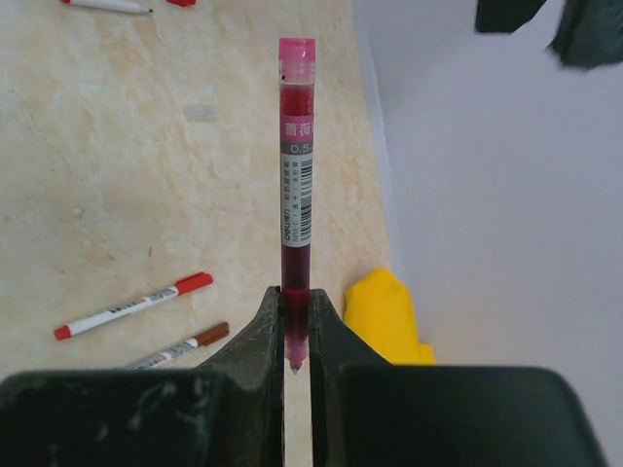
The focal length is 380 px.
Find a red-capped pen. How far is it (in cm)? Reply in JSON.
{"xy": [201, 279], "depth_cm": 37.1}
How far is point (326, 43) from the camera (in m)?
0.663
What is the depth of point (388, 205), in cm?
74.4
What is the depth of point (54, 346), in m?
0.273
